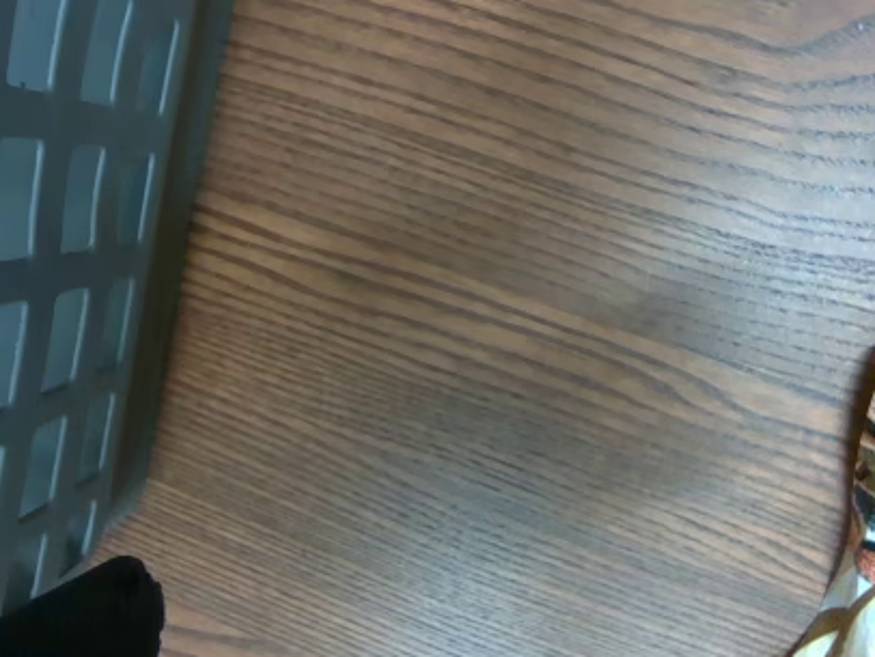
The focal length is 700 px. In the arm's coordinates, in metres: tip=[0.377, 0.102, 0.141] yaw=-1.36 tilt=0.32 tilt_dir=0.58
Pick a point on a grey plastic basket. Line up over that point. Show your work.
Grey plastic basket: at (24, 67)
Spot straight below the gripper: (580, 384)
Offset right in the image ≈ -0.112 m
Offset up in the image ≈ 0.083 m
Image right, in the arm's axes = (cos(yaw), sin(yaw)) = (cos(-1.36), sin(-1.36)) = (0.209, -0.978)
Image up, in the arm's axes = (-sin(yaw), cos(yaw)) = (0.978, 0.209)
Move = offset right · image right + offset up · image up = -0.112 · (0.209, -0.978) + 0.083 · (0.978, 0.209) = (0.058, 0.127) m
Target = tip + move = (0.377, 0.102) + (0.058, 0.127) = (0.435, 0.229) m
Distance to move = √(0.058² + 0.127²) = 0.140 m
Lined up before moving (within 0.02 m)? 0.140 ≥ 0.02, so no
